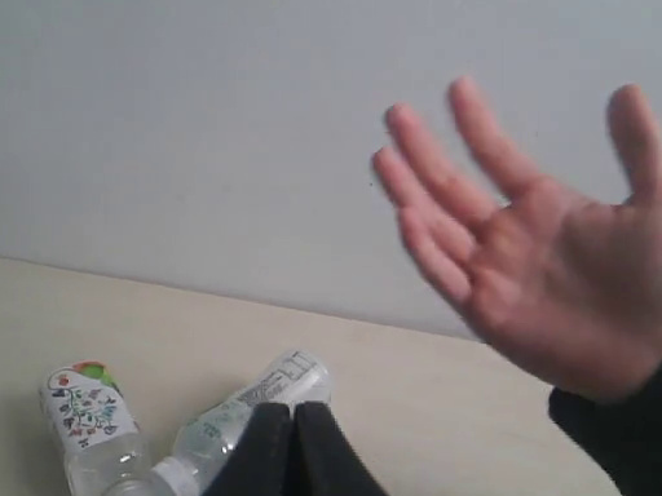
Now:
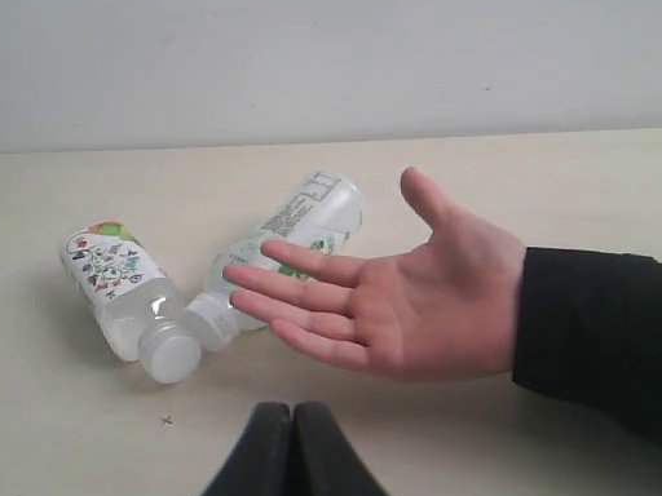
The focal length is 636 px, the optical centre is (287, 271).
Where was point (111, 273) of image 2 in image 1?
[88, 419]
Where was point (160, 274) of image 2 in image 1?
[134, 428]
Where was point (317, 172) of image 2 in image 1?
[296, 351]
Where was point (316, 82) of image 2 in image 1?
[305, 258]
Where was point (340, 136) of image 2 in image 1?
[319, 307]
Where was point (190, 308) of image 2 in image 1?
[157, 469]
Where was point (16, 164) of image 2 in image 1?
[8, 272]
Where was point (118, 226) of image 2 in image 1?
[101, 368]
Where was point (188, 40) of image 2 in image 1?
[197, 200]
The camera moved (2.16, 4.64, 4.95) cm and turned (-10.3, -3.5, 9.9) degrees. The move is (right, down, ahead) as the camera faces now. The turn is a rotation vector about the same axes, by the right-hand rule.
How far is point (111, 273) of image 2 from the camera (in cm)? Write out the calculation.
Same point in image 1: (88, 419)
Lens distortion: small
Corrected for the turn = (88, 419) rotated by (10.3, 3.5, -9.9) degrees = (152, 328)
Shift in y = 328 - 273 = 55 px
Pixels from centre = 328 - 271 = 57 px
Depth = (focal length · move down - pixels from centre · move ahead) / shift = (636 · 4.64 - 57 · 4.95) / 55 = (2951.04 - 282.15) / 55 = 2668.89 / 55 = 48.5 cm
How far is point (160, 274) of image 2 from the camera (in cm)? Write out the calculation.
Same point in image 1: (134, 428)
Lens distortion: small
Corrected for the turn = (134, 428) rotated by (10.3, 3.5, -9.9) degrees = (197, 330)
Shift in y = 330 - 274 = 56 px
Pixels from centre = 330 - 271 = 59 px
Depth = (focal length · move down - pixels from centre · move ahead) / shift = (636 · 4.64 - 59 · 4.95) / 56 = (2951.04 - 292.05) / 56 = 2658.99 / 56 = 47.5 cm
